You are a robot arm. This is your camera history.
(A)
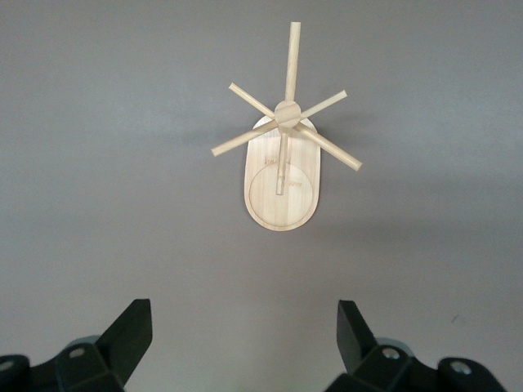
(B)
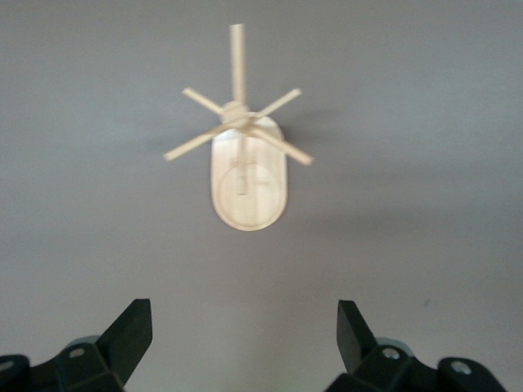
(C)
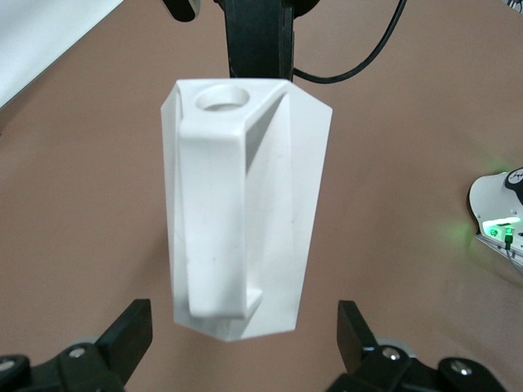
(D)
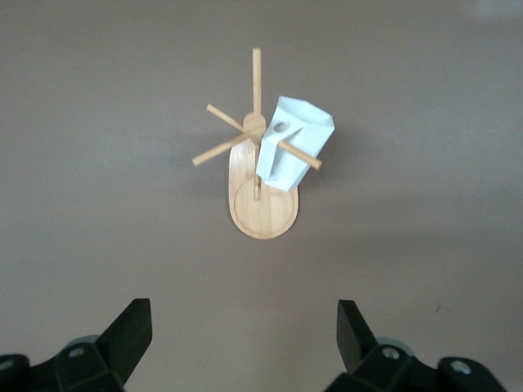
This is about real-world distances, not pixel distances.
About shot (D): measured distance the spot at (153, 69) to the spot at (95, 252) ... 0.393 metres
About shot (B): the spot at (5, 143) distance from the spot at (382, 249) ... 0.737 metres
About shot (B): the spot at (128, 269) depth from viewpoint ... 0.623 metres
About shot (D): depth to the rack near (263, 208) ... 0.635 metres
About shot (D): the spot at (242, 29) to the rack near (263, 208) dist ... 0.351 metres
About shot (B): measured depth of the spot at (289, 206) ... 0.605 metres
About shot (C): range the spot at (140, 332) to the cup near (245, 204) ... 0.073 metres
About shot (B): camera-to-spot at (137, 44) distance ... 0.553 metres
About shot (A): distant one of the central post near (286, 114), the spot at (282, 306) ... the spot at (282, 306)
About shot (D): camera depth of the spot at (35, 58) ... 0.623 metres
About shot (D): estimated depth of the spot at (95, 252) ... 0.658 metres
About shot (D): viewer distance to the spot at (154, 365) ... 0.679 metres
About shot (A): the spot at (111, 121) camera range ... 0.588 metres
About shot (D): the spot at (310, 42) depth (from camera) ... 0.610 metres
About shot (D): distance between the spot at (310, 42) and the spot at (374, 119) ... 0.195 metres
